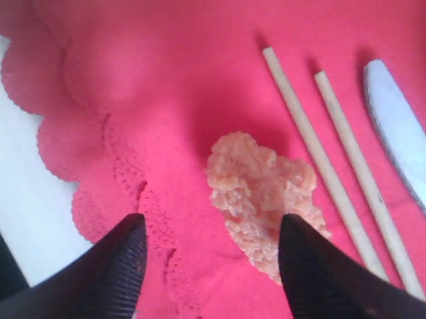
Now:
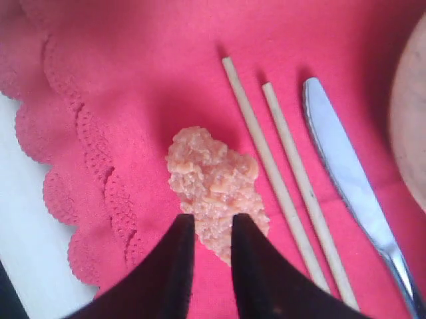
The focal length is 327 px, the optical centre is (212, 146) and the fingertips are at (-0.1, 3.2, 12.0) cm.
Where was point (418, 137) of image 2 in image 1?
out of view
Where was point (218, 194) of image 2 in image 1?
[270, 212]
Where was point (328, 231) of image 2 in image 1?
[399, 240]
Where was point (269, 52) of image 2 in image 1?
[319, 36]
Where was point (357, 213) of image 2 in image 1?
out of view
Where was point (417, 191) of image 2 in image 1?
out of view
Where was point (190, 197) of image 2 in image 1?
[236, 215]
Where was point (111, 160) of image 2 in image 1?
[143, 174]
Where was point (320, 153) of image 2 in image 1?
[387, 149]
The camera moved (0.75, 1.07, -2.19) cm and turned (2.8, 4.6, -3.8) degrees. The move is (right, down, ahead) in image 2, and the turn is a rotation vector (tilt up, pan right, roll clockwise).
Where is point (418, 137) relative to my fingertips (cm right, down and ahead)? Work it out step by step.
In image 1: out of view, so can't triangulate
Depth ≈ 16.5 cm
Right of the camera = (x - centre x) × depth / focal length = (418 - 212) × 16.5 / 327 = 10.4 cm
Down from the camera = (y - centre y) × depth / focal length = (137 - 146) × 16.5 / 327 = -0.5 cm
Offset = (right, down, depth) - fingertips = (10.4, -0.5, 16.5) - (-0.1, 3.2, 12.0) = (10.5, -3.7, 4.5) cm
If I closed now, would that point be between the fingertips? no
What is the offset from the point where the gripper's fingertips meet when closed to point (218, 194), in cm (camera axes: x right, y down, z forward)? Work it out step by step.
In image 1: (270, 212)
Lens distortion: small
With the camera's turn undone = (270, 212) rotated by (-2.8, -4.6, 3.8) degrees = (239, 231)
Disparity in y = 231 - 194 = 37 px
Pixels from centre = 231 - 146 = 85 px
Depth = (focal length × move down - pixels from centre × move ahead) / disparity = (327 × 1.07 - 85 × (-2.19)) / 37 = (349.89 - (-186.15)) / 37 = 536.04 / 37 = 14.5 cm
Right of the camera = (x - centre x) × depth / focal length = (218 - 212) × 14.5 / 327 = 0.3 cm
Down from the camera = (y - centre y) × depth / focal length = (194 - 146) × 14.5 / 327 = 2.1 cm
Offset = (right, down, depth) - fingertips = (0.3, 2.1, 14.5) - (-0.1, 3.2, 12.0) = (0.4, -1.1, 2.5) cm
If I closed now, would that point be between the fingertips? no
